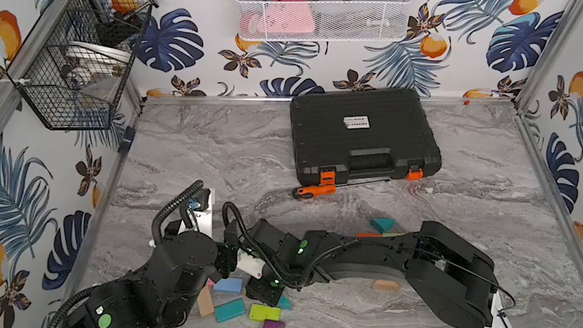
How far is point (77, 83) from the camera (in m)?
0.86
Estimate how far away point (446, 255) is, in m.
0.56
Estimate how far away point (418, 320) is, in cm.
84.3
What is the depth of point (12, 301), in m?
0.75
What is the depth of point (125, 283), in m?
0.51
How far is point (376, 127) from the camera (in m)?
1.08
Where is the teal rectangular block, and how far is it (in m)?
(231, 310), 0.847 m
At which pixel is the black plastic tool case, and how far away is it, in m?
(342, 134), 1.085 m
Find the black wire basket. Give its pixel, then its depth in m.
(70, 72), 0.849 m
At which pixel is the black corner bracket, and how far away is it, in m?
(130, 131), 1.163 m
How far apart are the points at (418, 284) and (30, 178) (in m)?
0.77
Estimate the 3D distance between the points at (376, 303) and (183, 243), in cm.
52.2
